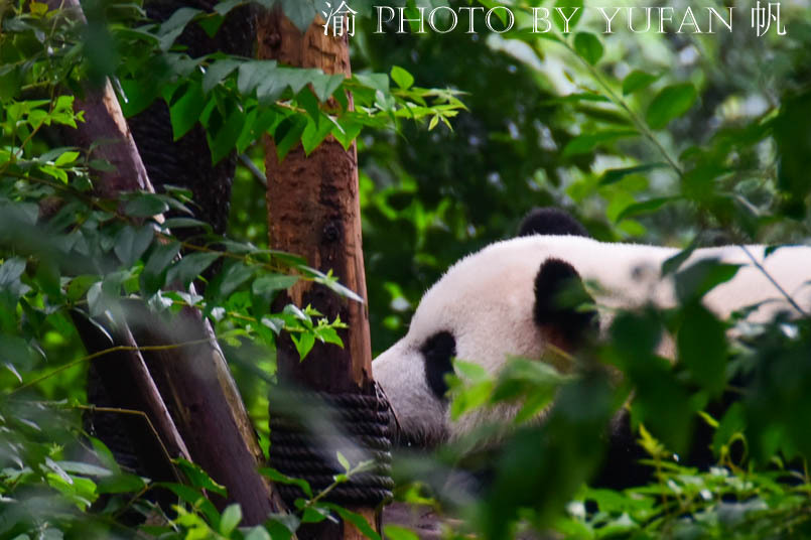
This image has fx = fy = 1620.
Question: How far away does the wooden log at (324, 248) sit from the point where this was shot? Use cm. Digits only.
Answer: 214.3

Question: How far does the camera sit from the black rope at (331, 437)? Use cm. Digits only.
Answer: 208.0

